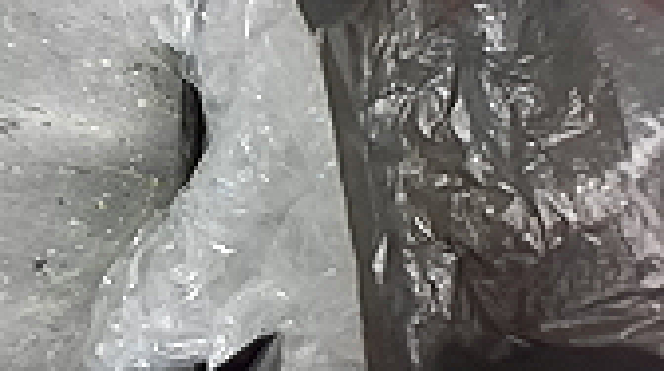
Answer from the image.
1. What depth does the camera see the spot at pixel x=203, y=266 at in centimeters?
15.1 cm
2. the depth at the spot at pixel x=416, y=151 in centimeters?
12.0 cm
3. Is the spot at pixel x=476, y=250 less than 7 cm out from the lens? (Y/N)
N
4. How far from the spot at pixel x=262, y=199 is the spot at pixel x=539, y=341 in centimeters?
10.6 cm
